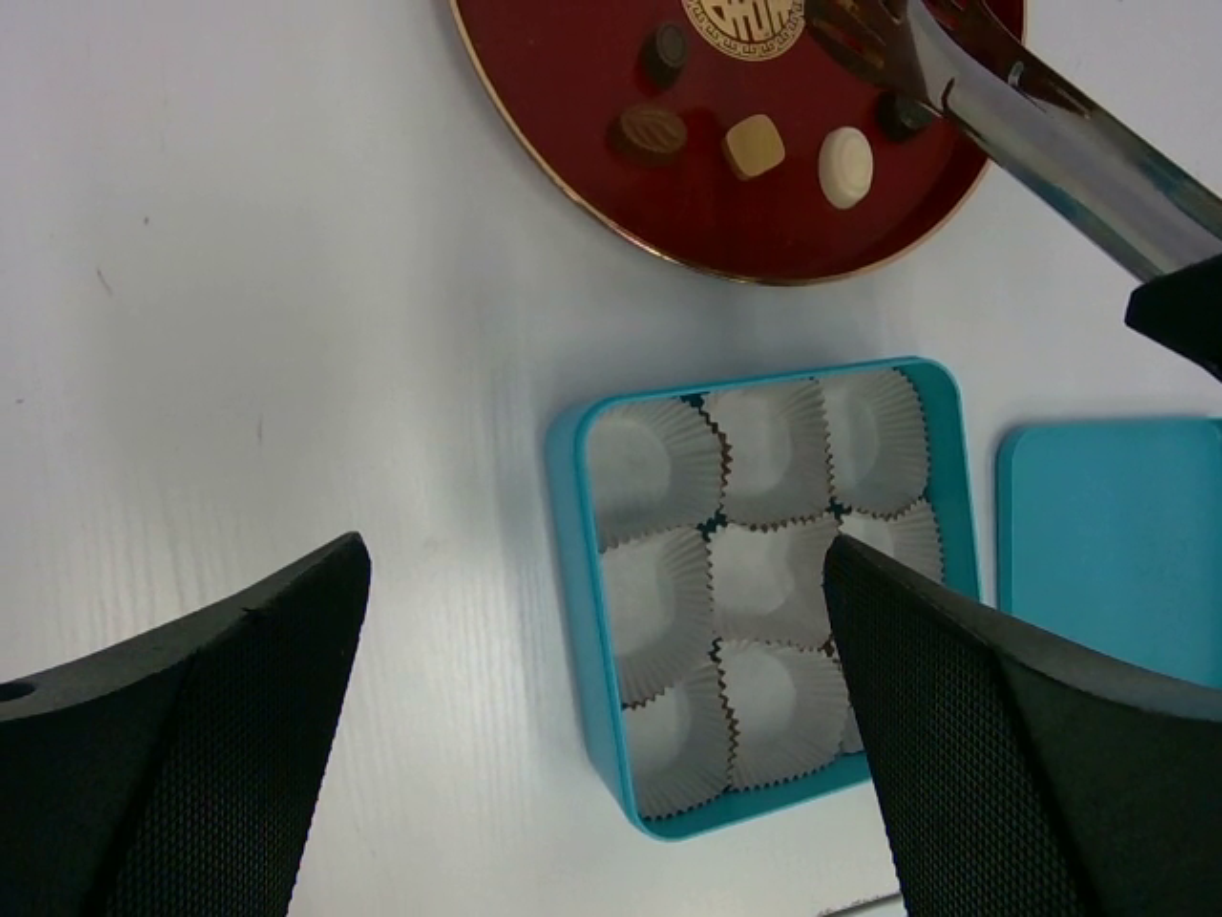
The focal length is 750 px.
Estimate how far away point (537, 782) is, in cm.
34.3
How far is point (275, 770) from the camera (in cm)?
10.7
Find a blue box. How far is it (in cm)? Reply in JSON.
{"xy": [948, 491], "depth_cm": 36.0}
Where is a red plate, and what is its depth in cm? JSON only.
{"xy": [558, 65], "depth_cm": 33.2}
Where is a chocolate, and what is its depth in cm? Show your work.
Position in the image: (646, 134)
Edges: (618, 119), (681, 150)
Size in pixels = √((681 - 618)² + (150 - 119)²) = 70 px
Real size ≈ 3.1 cm
Distance = focal length · real size / size in pixels = 750 · 3.1 / 70 = 33.2 cm
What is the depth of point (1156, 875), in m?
0.065
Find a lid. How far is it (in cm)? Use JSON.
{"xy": [1110, 507], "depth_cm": 43.7}
